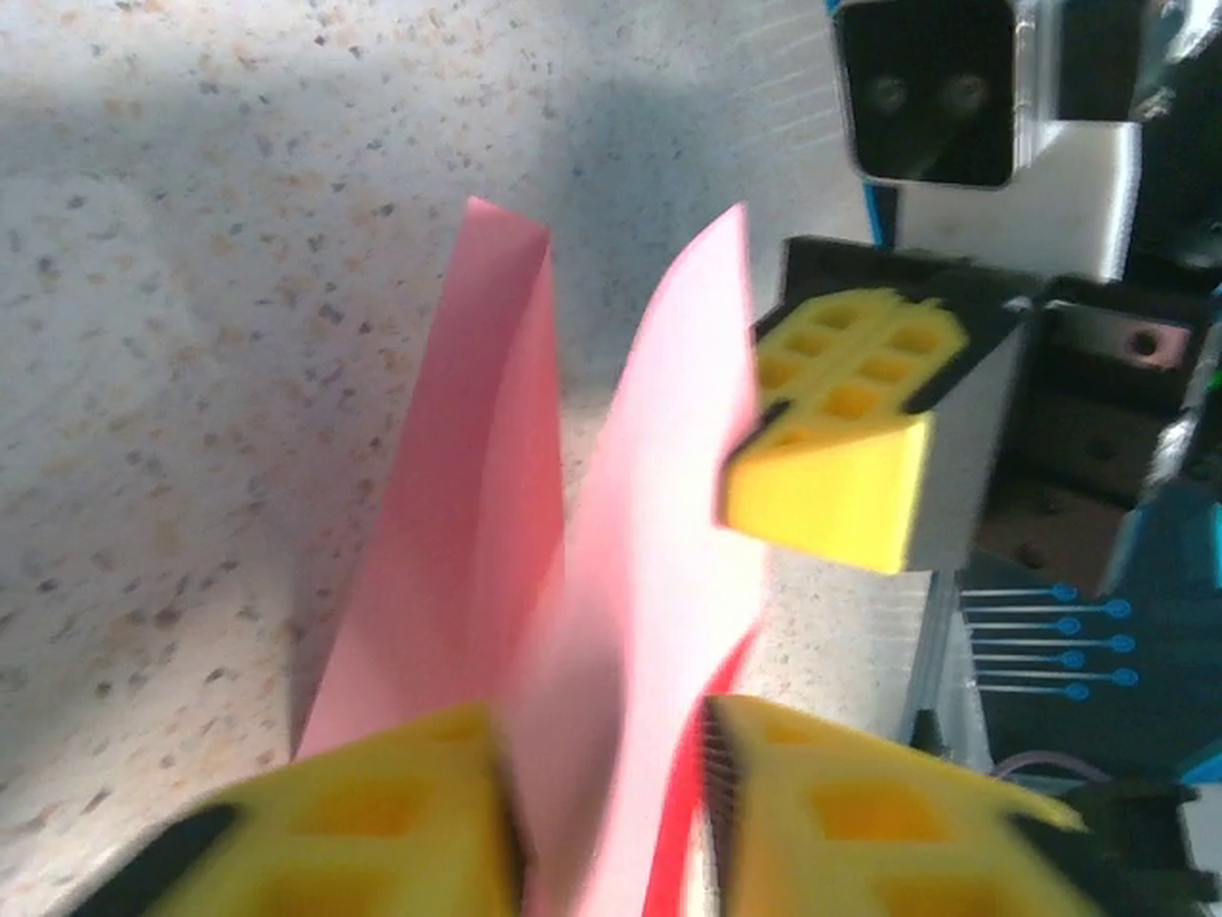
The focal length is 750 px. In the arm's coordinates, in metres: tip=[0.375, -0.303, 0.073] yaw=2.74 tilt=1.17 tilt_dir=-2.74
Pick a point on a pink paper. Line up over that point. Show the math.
Pink paper: at (461, 558)
Going straight down, the gripper lands at: (315, 707)
Offset right in the image ≈ 0.032 m
Offset up in the image ≈ 0.029 m
Image right, in the arm's axes = (cos(yaw), sin(yaw)) = (cos(2.74), sin(2.74)) = (-0.920, 0.391)
Image up, in the arm's axes = (-sin(yaw), cos(yaw)) = (-0.391, -0.920)
Move = offset right * image right + offset up * image up = 0.032 * (-0.920, 0.391) + 0.029 * (-0.391, -0.920) = (-0.041, -0.014) m
New position = tip + move = (0.375, -0.303) + (-0.041, -0.014) = (0.334, -0.317) m
Length of the move = sqrt((-0.041)^2 + (-0.014)^2) = 0.043 m
Already lined up (within 0.02 m)? 0.043 >= 0.02, so no
